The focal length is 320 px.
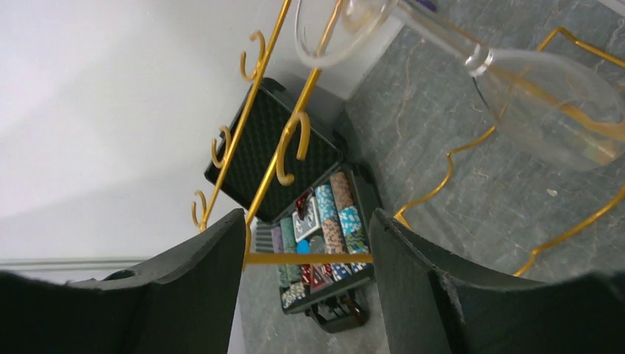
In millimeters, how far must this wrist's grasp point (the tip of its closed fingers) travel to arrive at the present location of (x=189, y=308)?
78

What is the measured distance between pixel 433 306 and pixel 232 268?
0.076m

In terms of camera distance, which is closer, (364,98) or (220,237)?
(220,237)

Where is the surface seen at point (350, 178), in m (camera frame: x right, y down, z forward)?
(0.069, 0.001, 0.560)

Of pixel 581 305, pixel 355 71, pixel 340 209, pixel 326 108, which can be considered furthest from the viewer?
pixel 326 108

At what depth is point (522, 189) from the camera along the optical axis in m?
0.372

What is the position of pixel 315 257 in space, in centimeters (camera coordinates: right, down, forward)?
(0.5, 8.0, 32.1)

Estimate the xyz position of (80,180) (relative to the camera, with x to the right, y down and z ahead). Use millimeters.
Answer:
(-526, 5, 721)

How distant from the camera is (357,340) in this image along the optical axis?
1.887ft

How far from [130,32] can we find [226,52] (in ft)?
0.492

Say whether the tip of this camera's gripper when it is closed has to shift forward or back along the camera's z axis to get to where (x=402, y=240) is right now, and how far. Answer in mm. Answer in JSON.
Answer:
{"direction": "back", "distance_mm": 48}

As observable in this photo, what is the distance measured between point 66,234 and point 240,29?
75.5 centimetres

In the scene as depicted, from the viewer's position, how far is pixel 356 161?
2.077 feet

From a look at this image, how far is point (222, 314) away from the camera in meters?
0.107

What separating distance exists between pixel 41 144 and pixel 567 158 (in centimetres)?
85.8

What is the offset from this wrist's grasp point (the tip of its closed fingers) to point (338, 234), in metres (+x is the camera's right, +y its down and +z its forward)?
(0.050, 0.082, 0.412)

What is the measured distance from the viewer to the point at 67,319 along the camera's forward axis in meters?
0.044

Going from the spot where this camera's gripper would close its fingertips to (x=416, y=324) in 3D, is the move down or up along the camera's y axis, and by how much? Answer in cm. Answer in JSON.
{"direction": "down", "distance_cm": 2.2}

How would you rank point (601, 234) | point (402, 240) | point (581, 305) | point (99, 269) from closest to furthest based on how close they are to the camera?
1. point (581, 305)
2. point (402, 240)
3. point (601, 234)
4. point (99, 269)

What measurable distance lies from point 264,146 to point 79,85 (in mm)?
339

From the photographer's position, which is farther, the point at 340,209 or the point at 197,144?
the point at 197,144

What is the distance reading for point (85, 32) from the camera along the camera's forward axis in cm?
48.7

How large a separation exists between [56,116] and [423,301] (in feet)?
2.380

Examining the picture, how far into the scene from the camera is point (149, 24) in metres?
0.498

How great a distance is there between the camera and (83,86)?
554 millimetres

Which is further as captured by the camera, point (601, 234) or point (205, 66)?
point (205, 66)

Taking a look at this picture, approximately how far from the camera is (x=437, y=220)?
1.522 ft
